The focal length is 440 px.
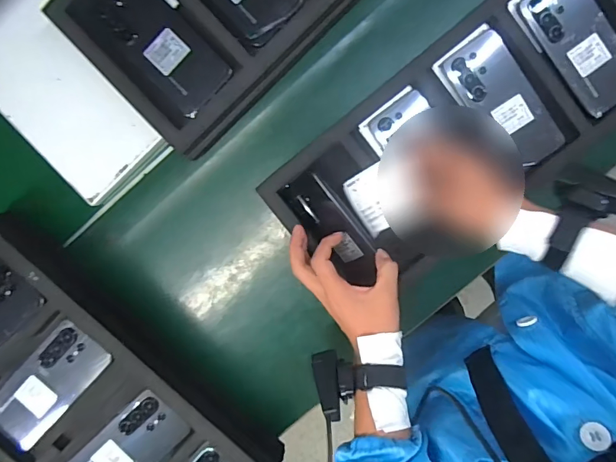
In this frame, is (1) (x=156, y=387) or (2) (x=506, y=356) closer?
(2) (x=506, y=356)

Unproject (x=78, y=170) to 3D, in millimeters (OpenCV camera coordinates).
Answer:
(-296, -79, 567)

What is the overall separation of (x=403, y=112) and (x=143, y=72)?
1.022 ft

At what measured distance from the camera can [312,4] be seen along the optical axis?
473mm

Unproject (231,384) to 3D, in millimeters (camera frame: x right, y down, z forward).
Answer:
(-108, 217, 624)

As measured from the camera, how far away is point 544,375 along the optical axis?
390mm

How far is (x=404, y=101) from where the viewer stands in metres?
0.541

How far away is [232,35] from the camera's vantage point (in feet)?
1.583

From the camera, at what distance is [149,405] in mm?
535

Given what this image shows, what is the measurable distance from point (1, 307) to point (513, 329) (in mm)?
587

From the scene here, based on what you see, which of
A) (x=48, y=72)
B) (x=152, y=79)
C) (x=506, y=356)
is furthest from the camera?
(x=48, y=72)

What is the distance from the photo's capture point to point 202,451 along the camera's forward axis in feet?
1.769

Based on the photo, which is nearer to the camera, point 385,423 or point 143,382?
point 385,423

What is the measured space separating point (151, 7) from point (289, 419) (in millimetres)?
557

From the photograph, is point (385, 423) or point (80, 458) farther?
point (80, 458)

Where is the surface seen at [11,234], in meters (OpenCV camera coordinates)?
(-0.341, 0.004, 0.509)

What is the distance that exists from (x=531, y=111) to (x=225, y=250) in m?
0.439

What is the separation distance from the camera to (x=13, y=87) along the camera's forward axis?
21.64 inches

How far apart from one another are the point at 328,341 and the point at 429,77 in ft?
1.229

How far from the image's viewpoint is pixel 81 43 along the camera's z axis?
1.605 ft

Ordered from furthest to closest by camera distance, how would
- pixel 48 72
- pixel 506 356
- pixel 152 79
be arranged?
1. pixel 48 72
2. pixel 152 79
3. pixel 506 356

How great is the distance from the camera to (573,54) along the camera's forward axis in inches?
20.37

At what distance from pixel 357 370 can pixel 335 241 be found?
14.4cm
